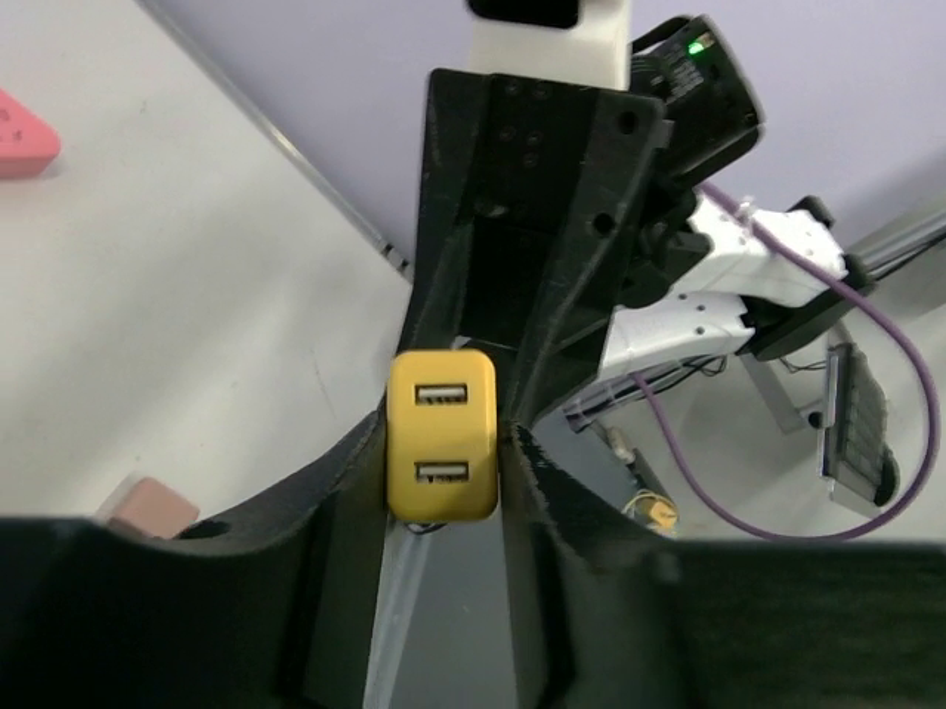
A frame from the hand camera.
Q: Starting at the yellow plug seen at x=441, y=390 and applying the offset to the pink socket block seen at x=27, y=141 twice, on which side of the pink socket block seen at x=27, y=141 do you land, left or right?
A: left
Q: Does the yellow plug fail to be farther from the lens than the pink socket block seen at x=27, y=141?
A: yes
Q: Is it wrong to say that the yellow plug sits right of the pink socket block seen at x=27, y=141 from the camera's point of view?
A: no
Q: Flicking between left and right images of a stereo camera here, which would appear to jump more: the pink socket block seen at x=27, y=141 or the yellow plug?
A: the yellow plug
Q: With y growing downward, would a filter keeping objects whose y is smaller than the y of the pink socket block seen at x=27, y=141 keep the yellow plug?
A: no
